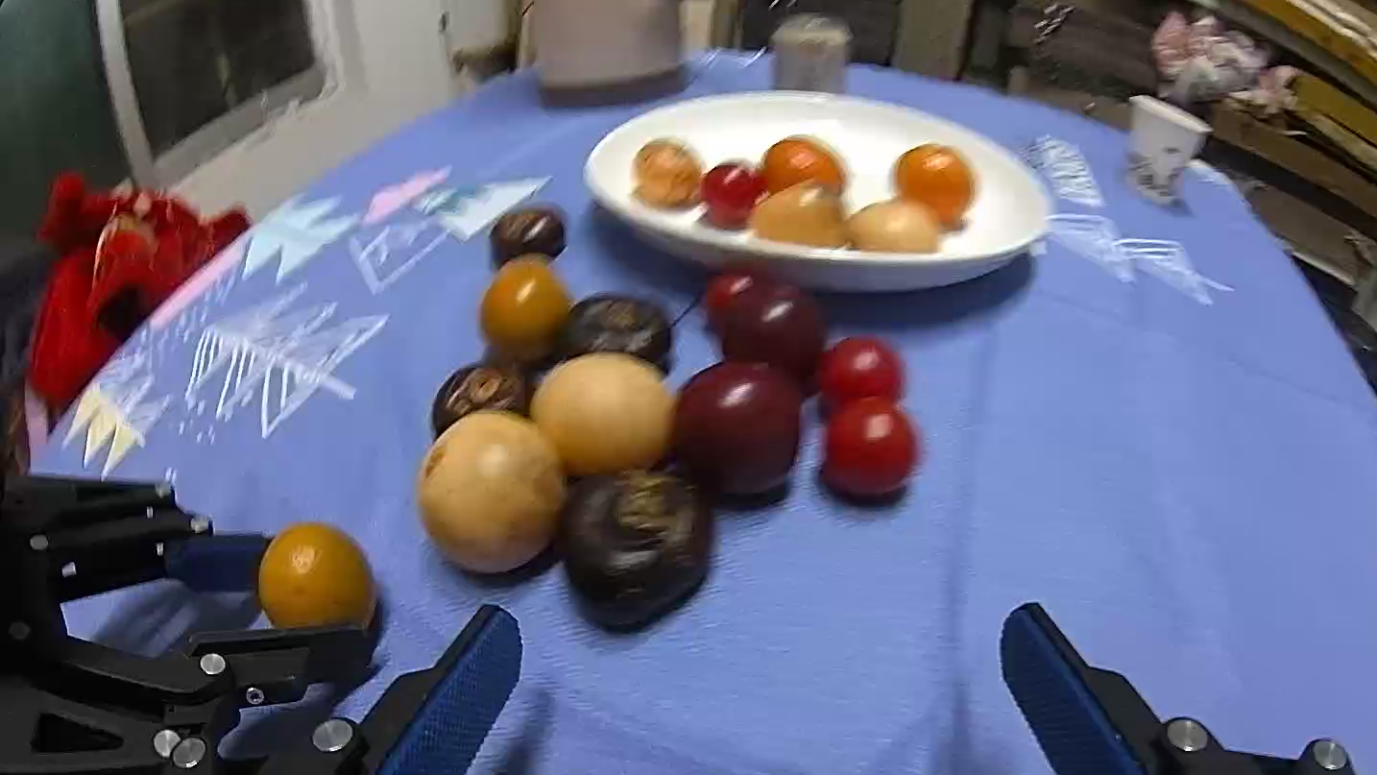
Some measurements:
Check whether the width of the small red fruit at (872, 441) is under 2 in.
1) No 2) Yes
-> 2) Yes
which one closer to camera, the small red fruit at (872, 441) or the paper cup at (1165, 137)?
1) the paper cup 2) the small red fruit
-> 2) the small red fruit
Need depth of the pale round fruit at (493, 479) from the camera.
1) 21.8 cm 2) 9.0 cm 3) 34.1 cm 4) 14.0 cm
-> 4) 14.0 cm
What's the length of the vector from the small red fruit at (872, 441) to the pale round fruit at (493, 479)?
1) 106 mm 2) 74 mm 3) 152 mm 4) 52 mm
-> 1) 106 mm
